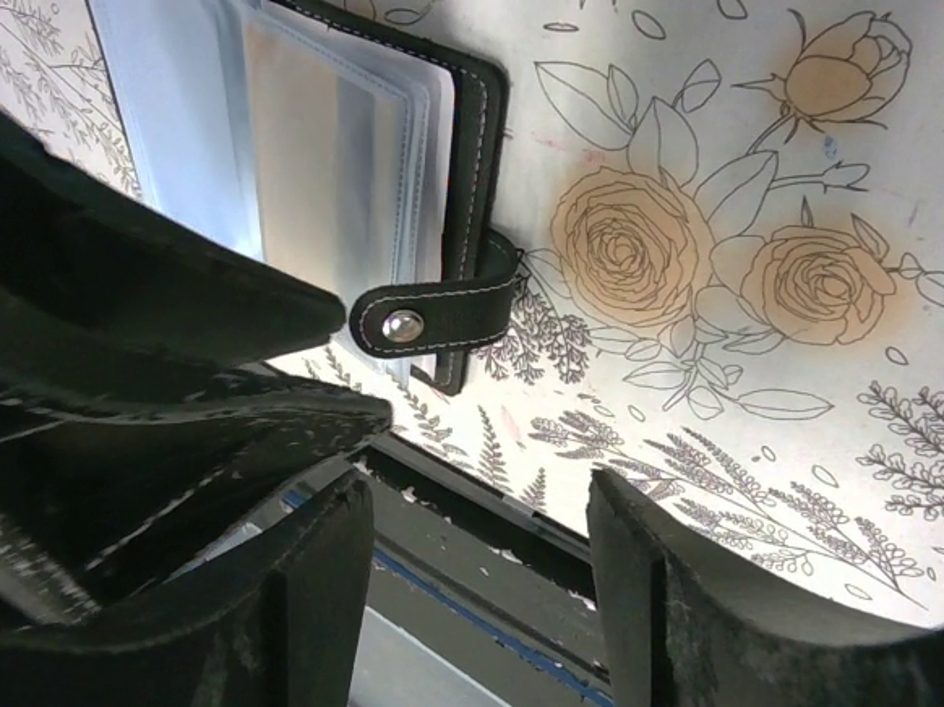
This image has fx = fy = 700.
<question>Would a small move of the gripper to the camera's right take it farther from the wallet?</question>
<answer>yes</answer>
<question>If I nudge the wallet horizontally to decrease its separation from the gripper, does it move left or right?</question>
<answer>right</answer>
